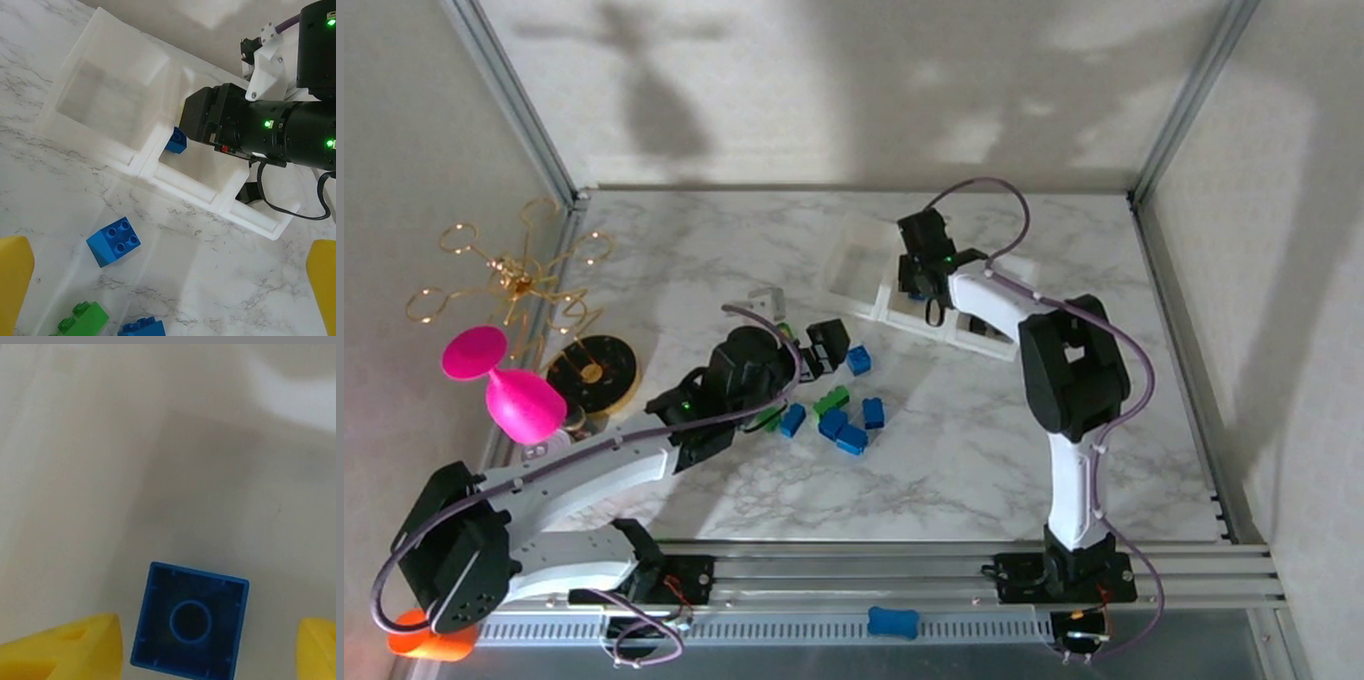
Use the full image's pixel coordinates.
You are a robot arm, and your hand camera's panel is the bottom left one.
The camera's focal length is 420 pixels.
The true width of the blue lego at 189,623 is 3.1 cm.
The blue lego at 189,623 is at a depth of 13.0 cm.
